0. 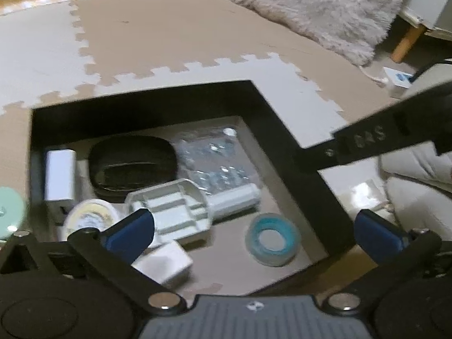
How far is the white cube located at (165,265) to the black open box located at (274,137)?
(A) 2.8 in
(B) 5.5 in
B

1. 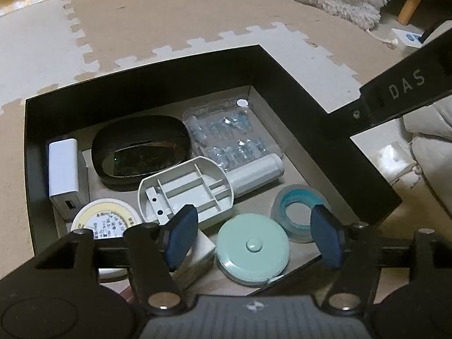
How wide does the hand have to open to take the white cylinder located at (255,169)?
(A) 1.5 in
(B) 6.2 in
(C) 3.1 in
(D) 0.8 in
D

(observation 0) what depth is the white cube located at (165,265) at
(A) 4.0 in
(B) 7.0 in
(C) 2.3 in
B

